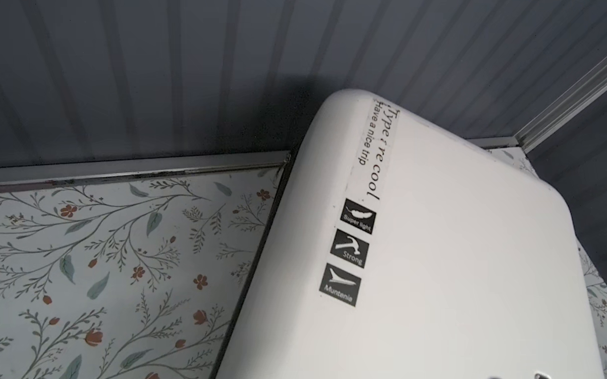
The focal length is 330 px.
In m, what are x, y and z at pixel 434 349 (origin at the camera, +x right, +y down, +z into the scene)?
(0.091, 0.104, 0.222)

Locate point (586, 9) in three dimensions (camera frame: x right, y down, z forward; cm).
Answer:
(42.2, -24.9, 49.5)

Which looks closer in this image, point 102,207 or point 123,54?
point 123,54

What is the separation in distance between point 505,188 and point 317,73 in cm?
26.3

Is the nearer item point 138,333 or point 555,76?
point 138,333

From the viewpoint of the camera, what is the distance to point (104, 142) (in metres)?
0.448

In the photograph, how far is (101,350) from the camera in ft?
1.135

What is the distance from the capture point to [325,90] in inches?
18.98

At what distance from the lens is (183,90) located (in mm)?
417

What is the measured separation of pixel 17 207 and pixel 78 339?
16.6 cm

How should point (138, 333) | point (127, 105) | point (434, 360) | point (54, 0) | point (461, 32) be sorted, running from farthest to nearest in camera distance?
point (461, 32) → point (127, 105) → point (138, 333) → point (54, 0) → point (434, 360)

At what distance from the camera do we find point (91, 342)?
34.8 centimetres

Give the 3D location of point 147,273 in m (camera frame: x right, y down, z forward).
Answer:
(-0.183, 0.095, 0.396)

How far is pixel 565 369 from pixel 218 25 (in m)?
0.424

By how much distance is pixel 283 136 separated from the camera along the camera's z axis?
54.4 centimetres

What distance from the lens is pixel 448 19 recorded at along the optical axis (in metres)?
0.437

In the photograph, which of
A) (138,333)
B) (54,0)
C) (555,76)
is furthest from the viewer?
(555,76)

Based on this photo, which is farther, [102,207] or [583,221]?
[583,221]

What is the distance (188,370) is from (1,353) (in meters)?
0.174

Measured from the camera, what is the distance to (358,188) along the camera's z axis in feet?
0.895

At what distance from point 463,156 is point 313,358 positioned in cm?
24.0

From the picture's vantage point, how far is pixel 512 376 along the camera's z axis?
22.8cm

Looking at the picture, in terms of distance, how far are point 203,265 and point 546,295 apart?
0.363 m
